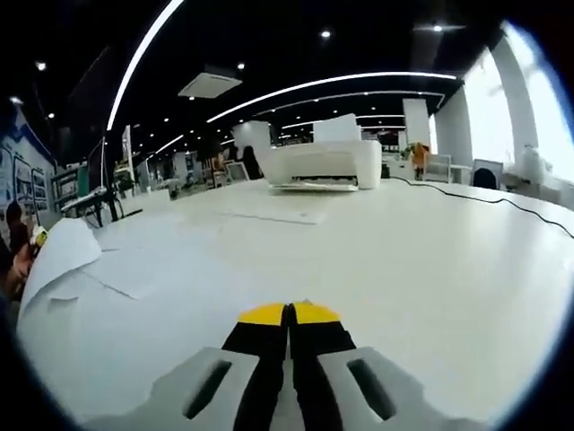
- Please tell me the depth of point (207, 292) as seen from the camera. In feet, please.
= 0.5
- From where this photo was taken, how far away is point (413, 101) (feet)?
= 11.9
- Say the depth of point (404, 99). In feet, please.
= 12.3
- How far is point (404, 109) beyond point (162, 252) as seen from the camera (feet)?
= 11.8
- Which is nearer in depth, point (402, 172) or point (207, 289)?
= point (207, 289)
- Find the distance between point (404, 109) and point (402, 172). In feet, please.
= 10.2
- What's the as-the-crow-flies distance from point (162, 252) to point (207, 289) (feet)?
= 0.5
